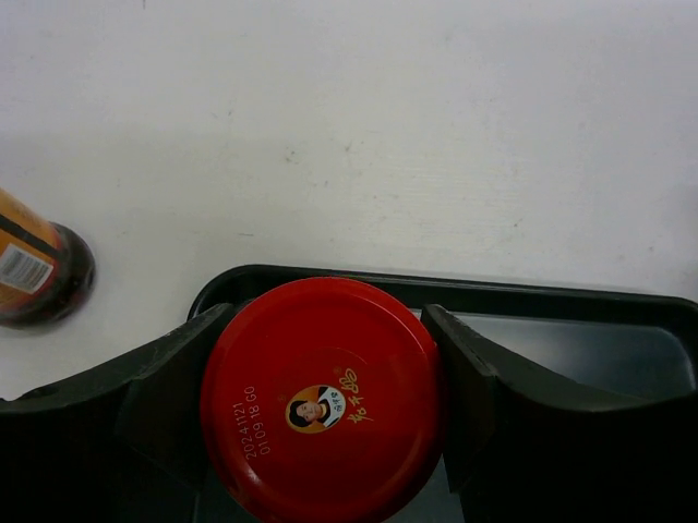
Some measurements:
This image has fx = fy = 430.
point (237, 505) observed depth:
23.5 cm
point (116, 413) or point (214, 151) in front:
point (116, 413)
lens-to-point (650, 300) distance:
26.9 cm
